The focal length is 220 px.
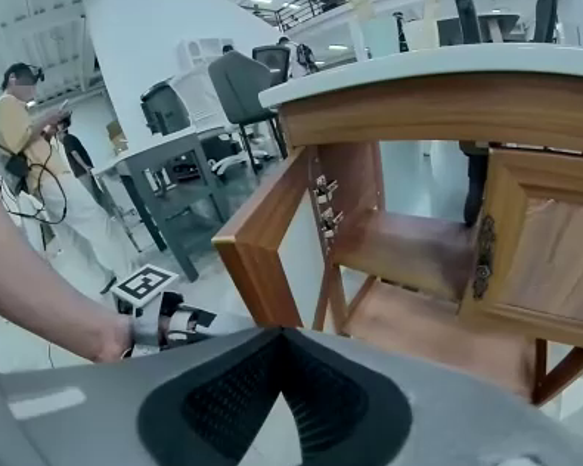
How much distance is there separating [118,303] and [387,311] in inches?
26.47

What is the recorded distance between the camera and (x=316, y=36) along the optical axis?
16.363 ft

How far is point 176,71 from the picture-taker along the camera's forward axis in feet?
8.589

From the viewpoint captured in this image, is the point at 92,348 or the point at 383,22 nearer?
the point at 92,348

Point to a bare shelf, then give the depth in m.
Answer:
(415,247), 0.444 m

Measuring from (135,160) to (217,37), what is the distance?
366.7 centimetres

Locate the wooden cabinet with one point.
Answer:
[576,247]

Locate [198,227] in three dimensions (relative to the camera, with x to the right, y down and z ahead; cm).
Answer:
(-58.7, -3.0, 134.9)

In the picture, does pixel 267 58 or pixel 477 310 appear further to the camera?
pixel 267 58

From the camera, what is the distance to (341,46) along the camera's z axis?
5032 mm

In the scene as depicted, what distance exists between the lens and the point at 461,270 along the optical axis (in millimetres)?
356

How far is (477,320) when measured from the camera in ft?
0.959

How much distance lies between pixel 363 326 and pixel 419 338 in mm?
162

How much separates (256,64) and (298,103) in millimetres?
1038

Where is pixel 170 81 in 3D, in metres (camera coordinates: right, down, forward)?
(-0.909, -1.136, 1.352)

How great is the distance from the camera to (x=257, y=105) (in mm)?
1196

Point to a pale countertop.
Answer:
(504, 59)

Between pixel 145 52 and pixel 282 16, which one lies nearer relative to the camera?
pixel 145 52

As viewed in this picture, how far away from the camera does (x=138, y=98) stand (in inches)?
77.74

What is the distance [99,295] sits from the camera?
1286 mm
